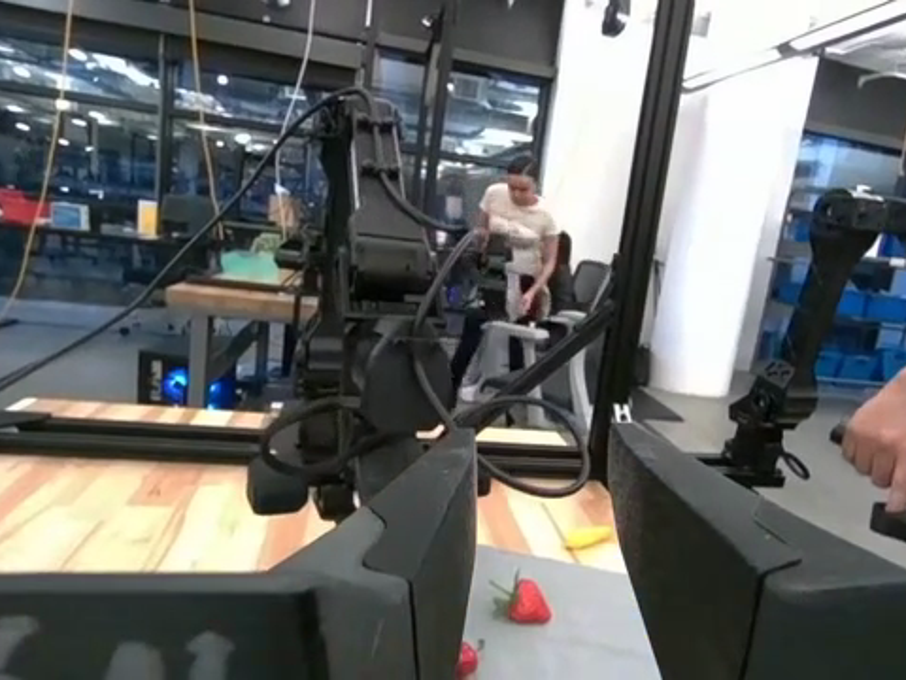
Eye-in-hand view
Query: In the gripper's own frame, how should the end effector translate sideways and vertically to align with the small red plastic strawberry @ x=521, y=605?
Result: Go 19 mm right and 306 mm down.
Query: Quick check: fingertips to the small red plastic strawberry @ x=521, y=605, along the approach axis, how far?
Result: About 292 mm, forward only.
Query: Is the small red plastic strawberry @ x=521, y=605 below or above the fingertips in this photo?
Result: The small red plastic strawberry @ x=521, y=605 appears below the fingertips in the photo.
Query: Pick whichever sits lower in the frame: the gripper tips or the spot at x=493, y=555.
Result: In the frame, the spot at x=493, y=555 appears lower than the gripper tips.
